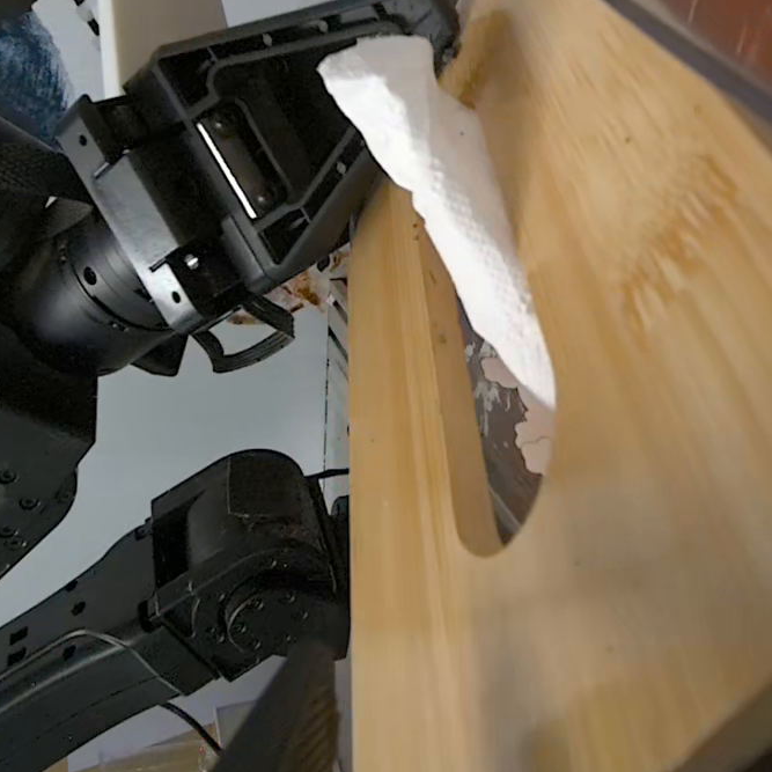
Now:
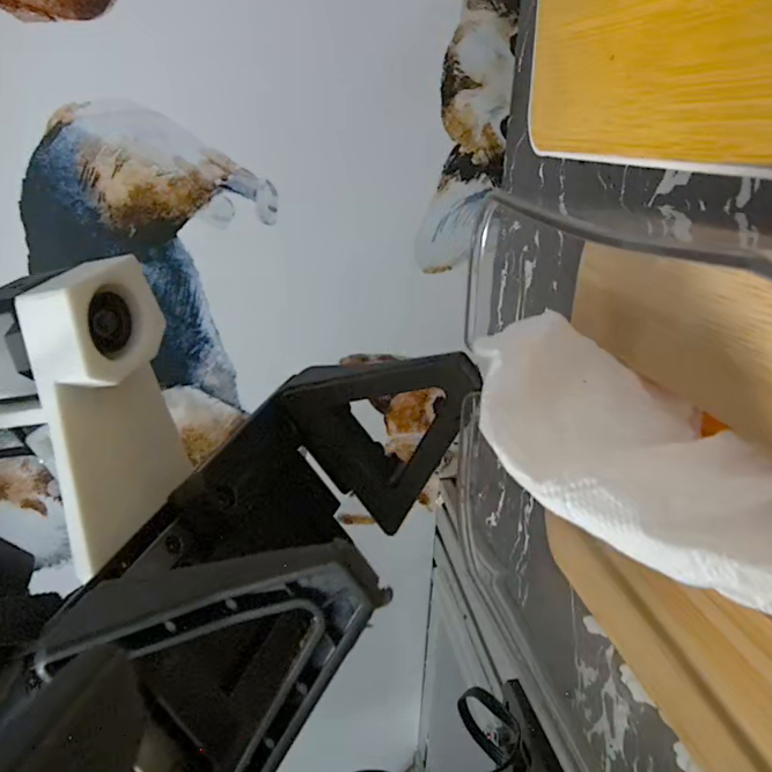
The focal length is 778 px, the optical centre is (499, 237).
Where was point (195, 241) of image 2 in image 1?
[51, 17]
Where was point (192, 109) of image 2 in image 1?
out of view
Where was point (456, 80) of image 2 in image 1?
out of view
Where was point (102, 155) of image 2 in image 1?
out of view
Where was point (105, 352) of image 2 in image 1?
moved
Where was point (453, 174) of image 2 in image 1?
out of view
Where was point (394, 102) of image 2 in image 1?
out of view
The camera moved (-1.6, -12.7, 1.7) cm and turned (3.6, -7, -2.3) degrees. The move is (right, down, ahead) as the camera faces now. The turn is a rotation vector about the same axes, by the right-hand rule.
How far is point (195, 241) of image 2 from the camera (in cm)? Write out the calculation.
Match in image 1: (51, 17)
Lens distortion: small, but non-square pixels can throw off triangulation
Depth by eye ≈ 58.7 cm
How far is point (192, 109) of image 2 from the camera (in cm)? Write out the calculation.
Match in image 1: out of view, so can't triangulate
Depth by eye ≈ 57.0 cm
